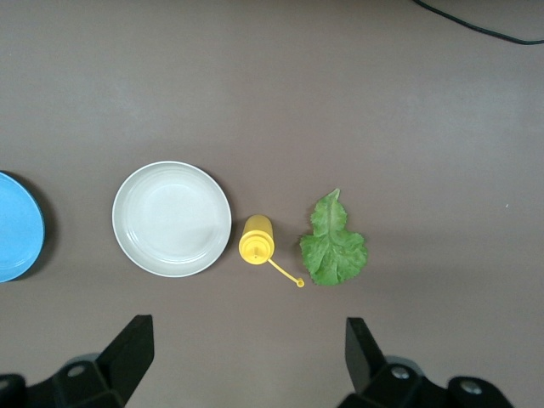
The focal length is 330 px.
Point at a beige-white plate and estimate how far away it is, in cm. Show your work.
Pixel: (172, 218)
Endpoints: (112, 219), (231, 219)
Apparent size = 231 - 112 = 119 px
Actual size ≈ 19.8 cm
Depth = focal length × actual size / apparent size = 330 × 19.8 / 119 = 54.9 cm
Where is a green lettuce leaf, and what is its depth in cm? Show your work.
Pixel: (333, 246)
Endpoints: (313, 211), (347, 279)
Apparent size = √((347 - 313)² + (279 - 211)²) = 76 px
Actual size ≈ 14.0 cm
Depth = focal length × actual size / apparent size = 330 × 14.0 / 76 = 60.8 cm
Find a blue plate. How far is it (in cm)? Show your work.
Pixel: (15, 224)
Endpoints: (22, 186), (22, 274)
Apparent size = 274 - 186 = 88 px
Actual size ≈ 15.0 cm
Depth = focal length × actual size / apparent size = 330 × 15.0 / 88 = 56.2 cm
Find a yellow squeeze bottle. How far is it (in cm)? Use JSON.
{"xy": [257, 239], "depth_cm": 43.4}
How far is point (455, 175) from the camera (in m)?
0.577
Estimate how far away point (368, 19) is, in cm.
53.5
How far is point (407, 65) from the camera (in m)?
0.547
